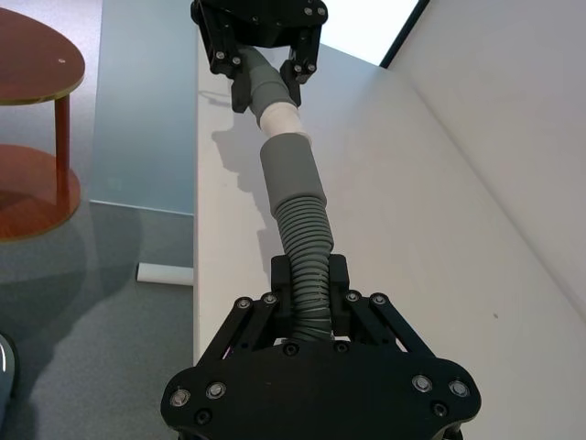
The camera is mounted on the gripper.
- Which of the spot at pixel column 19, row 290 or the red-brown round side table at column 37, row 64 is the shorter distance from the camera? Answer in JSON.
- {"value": "red-brown round side table at column 37, row 64"}
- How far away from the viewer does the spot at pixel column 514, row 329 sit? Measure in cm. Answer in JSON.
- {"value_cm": 38.2}
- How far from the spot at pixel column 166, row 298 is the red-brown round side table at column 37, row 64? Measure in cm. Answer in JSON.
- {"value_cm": 68.4}
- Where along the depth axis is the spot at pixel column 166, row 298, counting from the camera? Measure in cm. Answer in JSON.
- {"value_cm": 108.9}
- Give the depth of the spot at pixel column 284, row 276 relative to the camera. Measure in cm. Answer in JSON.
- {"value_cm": 16.6}
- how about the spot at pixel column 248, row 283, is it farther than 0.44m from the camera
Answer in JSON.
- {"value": false}
